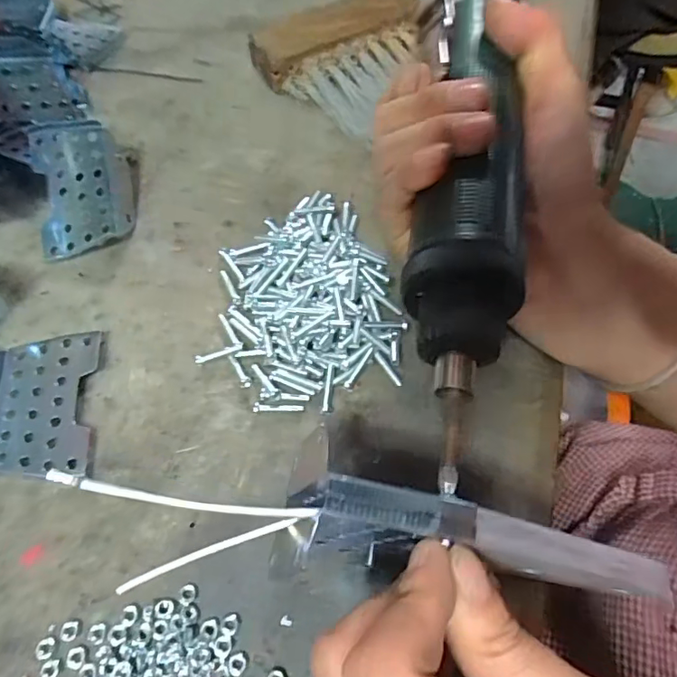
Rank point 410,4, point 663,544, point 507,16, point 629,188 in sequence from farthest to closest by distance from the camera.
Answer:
point 629,188 → point 410,4 → point 663,544 → point 507,16

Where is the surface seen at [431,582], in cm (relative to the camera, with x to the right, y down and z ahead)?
(2.4, 6.3, 13.5)

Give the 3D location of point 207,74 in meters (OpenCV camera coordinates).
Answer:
(-0.087, -0.172, 0.355)

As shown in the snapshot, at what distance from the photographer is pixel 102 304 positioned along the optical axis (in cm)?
26.6

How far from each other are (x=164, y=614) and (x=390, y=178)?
18.8 centimetres

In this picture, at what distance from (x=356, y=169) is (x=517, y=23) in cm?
11.1

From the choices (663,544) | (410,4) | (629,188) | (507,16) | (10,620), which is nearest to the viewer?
(10,620)

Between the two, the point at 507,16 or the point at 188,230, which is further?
the point at 188,230

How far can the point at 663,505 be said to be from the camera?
353 millimetres

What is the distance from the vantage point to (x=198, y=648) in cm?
18.8

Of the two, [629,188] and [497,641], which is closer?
[497,641]

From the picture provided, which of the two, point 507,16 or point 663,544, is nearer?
point 507,16

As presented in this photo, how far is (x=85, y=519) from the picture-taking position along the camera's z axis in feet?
0.697

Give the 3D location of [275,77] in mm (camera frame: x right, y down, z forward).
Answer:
(-40, -160, 336)

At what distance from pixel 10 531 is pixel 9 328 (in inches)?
4.00

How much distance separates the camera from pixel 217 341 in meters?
0.257

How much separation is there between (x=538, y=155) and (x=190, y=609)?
8.81 inches

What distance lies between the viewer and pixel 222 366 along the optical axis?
0.250m

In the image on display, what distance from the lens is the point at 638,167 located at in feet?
4.928

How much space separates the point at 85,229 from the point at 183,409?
116mm

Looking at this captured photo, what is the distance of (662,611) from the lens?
0.961 ft

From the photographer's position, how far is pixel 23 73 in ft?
1.019

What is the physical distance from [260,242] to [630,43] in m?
0.907
